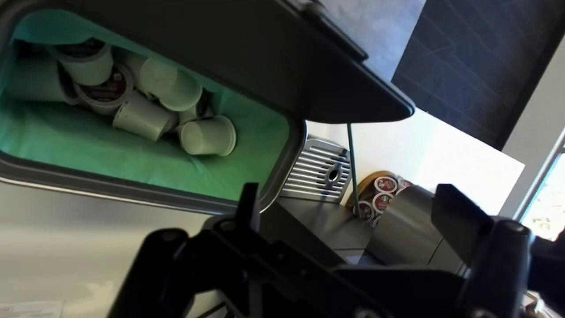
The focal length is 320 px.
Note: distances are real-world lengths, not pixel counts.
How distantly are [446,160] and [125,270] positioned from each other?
894 millimetres

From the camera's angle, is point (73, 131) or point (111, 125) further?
point (111, 125)

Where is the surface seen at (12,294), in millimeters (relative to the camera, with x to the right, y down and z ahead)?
(-354, 174, 421)

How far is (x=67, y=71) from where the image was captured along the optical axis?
0.28 meters

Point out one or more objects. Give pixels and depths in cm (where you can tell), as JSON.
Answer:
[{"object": "lid", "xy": [246, 57]}, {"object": "green liner", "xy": [110, 141], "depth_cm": 31.0}]

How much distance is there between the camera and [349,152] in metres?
0.65

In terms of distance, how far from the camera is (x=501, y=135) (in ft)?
11.24

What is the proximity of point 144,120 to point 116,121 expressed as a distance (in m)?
0.03

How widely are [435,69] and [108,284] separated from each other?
2434 millimetres

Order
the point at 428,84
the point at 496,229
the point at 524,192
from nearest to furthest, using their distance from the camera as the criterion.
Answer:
the point at 496,229
the point at 428,84
the point at 524,192

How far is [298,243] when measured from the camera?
49.2cm

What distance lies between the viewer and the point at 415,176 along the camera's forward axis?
90.8cm

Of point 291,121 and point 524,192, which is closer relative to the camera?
point 291,121

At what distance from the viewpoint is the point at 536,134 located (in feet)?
10.54

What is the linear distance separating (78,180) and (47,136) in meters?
0.08

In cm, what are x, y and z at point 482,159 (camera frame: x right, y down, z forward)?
(69.1, -0.3, 113.6)

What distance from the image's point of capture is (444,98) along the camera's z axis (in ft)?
8.37

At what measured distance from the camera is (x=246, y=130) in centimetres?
36.6
